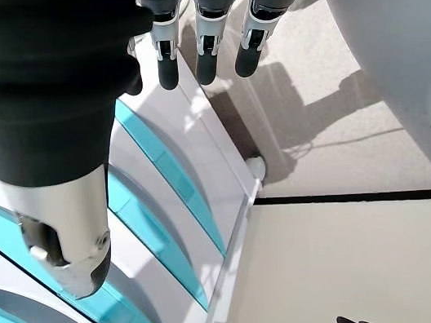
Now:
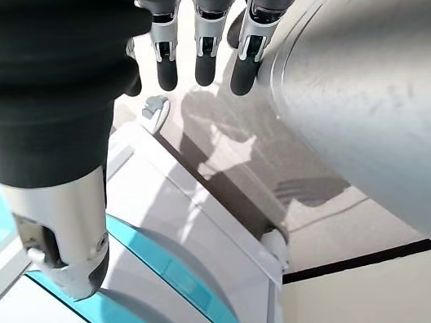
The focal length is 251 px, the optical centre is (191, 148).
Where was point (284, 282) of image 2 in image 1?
[255, 203]
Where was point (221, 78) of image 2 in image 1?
out of view
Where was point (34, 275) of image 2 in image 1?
hidden
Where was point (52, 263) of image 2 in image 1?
on the gripper
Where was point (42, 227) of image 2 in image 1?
on the gripper
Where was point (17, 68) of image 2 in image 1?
on the gripper
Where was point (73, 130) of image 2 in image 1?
on the gripper
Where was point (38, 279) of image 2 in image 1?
hidden
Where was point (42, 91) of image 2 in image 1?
on the gripper
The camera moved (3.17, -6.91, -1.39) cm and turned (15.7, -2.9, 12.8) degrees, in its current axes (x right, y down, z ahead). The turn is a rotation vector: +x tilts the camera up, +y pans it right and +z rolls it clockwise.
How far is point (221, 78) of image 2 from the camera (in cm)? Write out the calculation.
Same point in image 1: out of view, so can't triangulate
Depth ≈ 69.7 cm
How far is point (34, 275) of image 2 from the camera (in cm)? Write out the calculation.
Same point in image 1: hidden, so can't triangulate
Depth ≈ 35.0 cm
